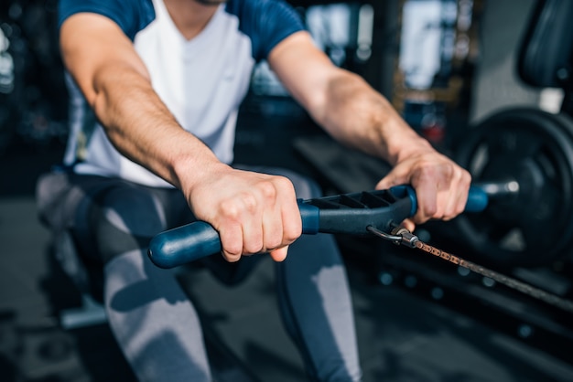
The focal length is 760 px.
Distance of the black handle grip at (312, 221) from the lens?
approximately 0.964 m
